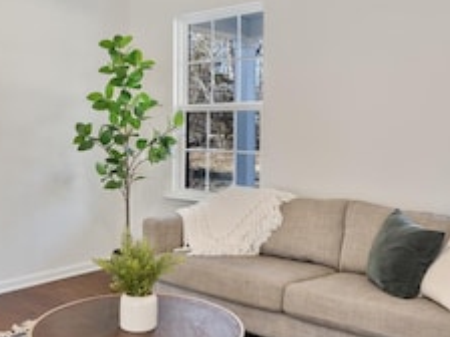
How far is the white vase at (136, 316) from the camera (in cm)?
221.5
